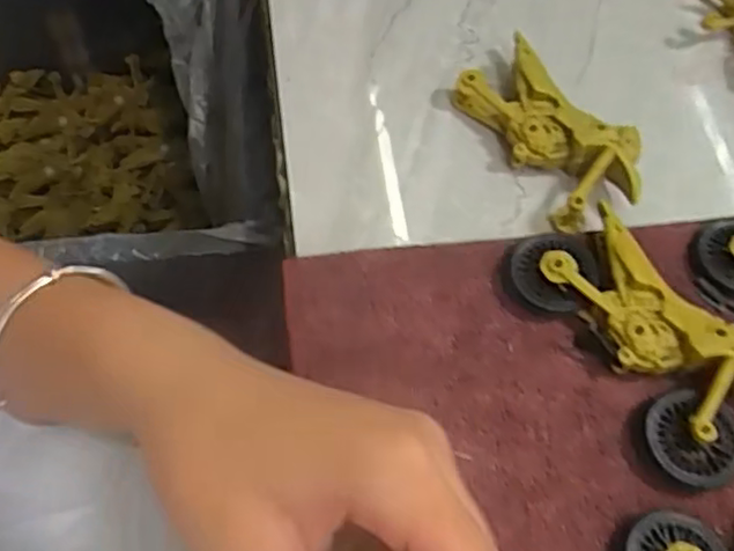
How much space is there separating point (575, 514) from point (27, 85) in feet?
2.526

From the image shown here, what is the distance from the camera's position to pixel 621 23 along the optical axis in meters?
0.414

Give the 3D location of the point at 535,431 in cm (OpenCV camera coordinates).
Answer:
(6.6, 6.1, 29.6)

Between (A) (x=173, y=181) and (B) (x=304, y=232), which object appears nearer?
(B) (x=304, y=232)

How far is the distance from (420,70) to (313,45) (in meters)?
0.058

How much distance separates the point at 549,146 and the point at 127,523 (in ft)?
0.978

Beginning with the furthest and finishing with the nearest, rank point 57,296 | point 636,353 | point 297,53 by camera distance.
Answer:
point 297,53 → point 636,353 → point 57,296

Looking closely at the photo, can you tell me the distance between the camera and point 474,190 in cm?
35.6

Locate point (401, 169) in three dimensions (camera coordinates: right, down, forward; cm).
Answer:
(1.7, -5.1, 36.2)

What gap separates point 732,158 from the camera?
37.1cm

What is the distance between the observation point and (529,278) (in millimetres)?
316

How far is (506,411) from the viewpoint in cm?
29.8

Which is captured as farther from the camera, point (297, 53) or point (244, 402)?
point (297, 53)

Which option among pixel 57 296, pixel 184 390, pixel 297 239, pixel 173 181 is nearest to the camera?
pixel 184 390

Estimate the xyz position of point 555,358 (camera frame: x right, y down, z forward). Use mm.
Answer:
(77, 34, 312)

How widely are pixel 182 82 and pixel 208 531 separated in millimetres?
522

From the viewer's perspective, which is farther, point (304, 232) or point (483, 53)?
point (483, 53)

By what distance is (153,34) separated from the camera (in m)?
0.810

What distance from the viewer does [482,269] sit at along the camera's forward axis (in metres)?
0.327

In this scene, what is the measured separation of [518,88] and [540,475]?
181mm

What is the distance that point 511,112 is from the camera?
0.359 meters

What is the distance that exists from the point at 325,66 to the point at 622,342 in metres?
0.200

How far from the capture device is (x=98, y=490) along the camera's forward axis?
0.410m
